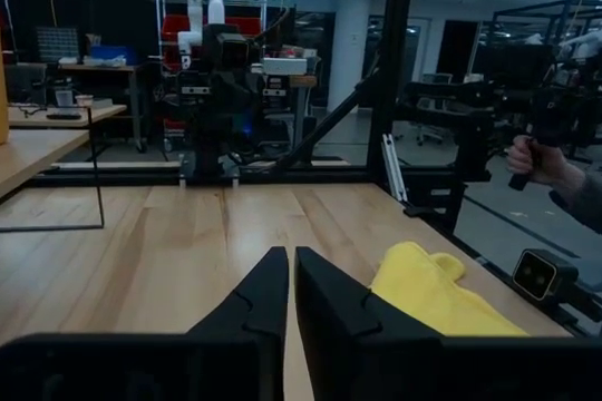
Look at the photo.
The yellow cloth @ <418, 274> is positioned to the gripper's right.
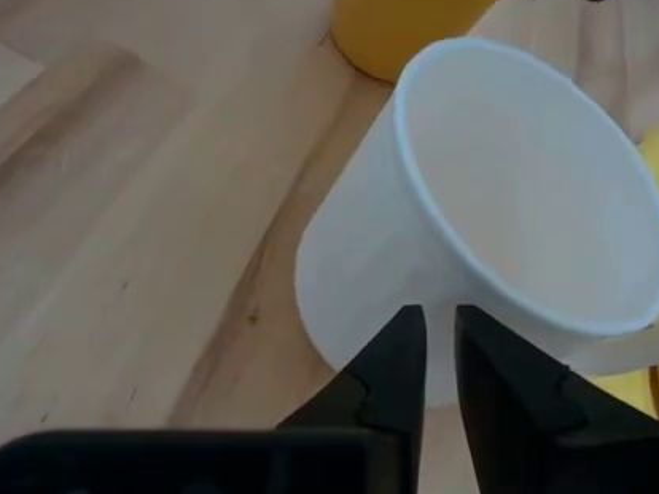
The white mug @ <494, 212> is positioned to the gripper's right.
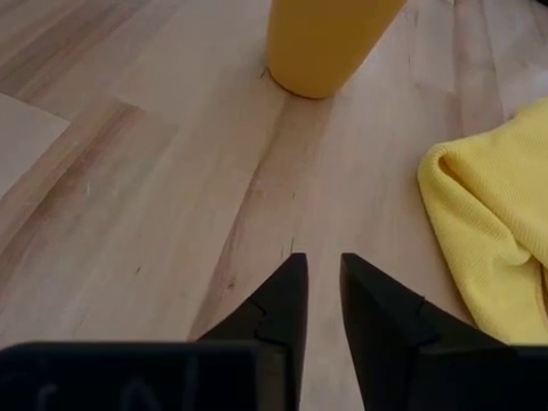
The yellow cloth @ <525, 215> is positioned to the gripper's right.
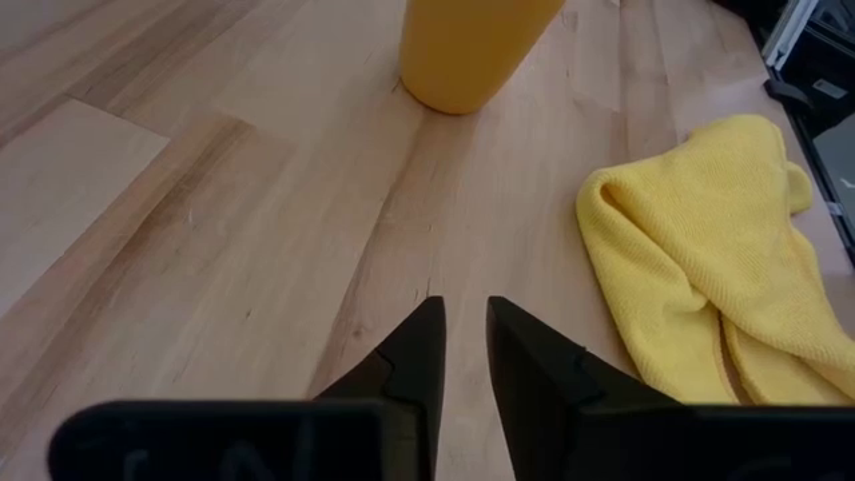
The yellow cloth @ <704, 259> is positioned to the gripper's right.
